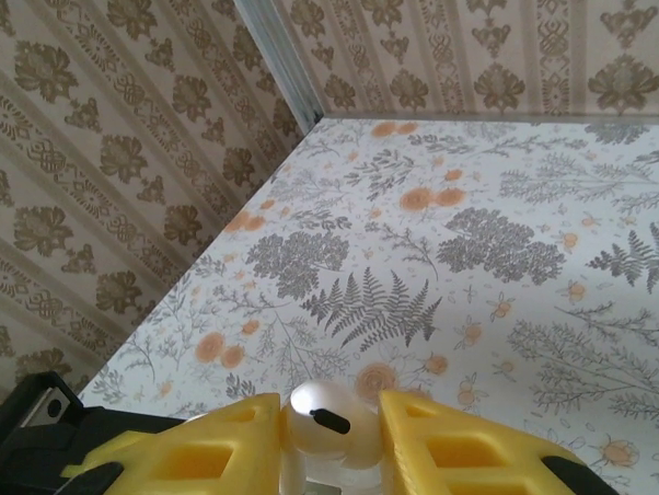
In camera coordinates, the point at column 4, row 474 has a depth of 11.4 cm.
The distance between the lens and the point at column 200, row 279 is 59.8 cm.
The depth of the point at column 120, row 234 exceeds that of the point at column 85, row 53 by 8.1 cm.
